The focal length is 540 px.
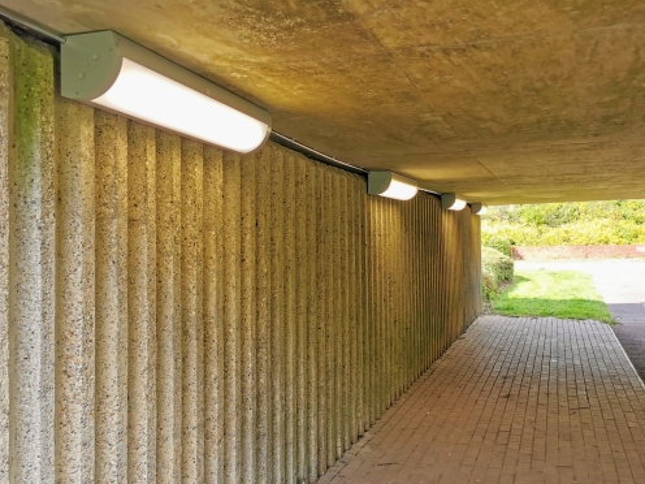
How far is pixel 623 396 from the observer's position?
23.5ft

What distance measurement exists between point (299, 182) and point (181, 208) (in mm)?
1678

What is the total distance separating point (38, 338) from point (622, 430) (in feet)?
19.9

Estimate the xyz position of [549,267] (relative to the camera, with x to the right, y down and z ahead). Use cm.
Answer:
(1324, 148, 3123)

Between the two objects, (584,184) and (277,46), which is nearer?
(277,46)

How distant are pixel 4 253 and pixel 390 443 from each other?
4676 mm

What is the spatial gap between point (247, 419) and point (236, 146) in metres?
1.85

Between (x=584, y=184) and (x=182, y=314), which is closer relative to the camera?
(x=182, y=314)

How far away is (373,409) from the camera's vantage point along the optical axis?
6.35m

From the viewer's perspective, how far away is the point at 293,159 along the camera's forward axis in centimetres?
445

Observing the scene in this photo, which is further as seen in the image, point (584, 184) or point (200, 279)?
point (584, 184)

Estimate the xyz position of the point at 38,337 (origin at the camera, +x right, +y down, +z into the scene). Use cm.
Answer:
(-109, 37, 213)

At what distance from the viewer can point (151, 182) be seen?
9.14ft

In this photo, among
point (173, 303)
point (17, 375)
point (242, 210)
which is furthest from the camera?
point (242, 210)

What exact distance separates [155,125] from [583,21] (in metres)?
1.95

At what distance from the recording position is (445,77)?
2.75 m

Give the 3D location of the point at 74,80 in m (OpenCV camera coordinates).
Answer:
(-1.00, -0.65, 2.21)

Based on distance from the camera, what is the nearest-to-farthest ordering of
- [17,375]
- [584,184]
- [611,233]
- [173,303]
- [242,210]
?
1. [17,375]
2. [173,303]
3. [242,210]
4. [584,184]
5. [611,233]

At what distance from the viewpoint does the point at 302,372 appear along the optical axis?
454 centimetres

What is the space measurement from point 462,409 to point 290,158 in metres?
4.26

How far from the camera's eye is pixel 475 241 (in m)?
14.5

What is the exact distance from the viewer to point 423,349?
8.72m

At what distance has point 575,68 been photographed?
2598mm
